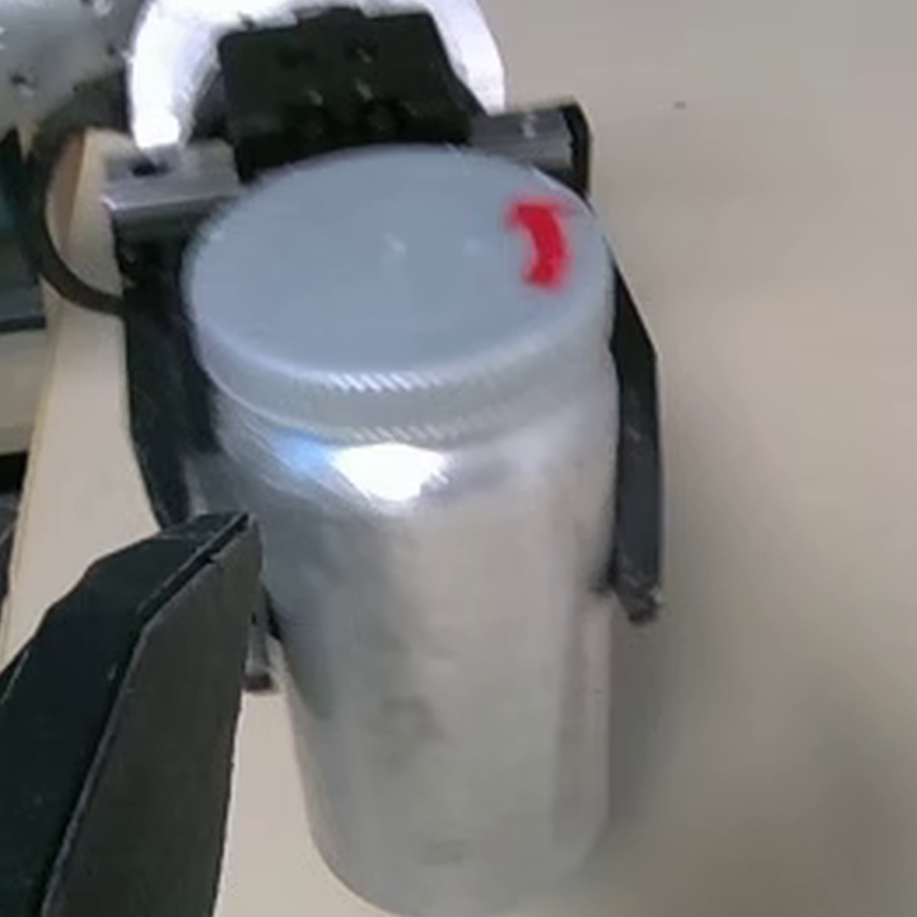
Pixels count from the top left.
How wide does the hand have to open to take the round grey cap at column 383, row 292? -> That'd be about 5.0 cm.
